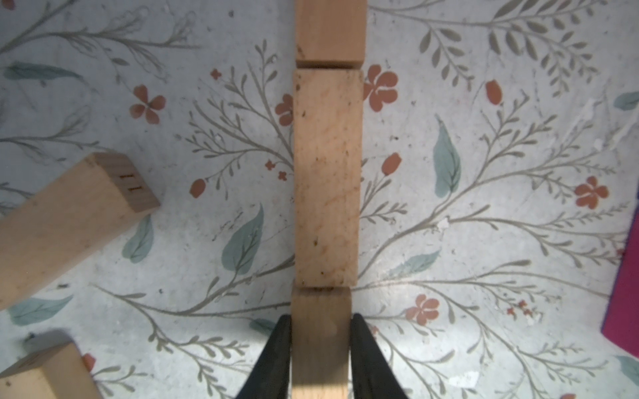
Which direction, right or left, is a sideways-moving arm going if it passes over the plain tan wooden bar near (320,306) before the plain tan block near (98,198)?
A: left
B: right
A

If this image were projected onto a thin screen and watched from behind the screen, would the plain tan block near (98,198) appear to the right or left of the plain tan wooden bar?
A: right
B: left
A

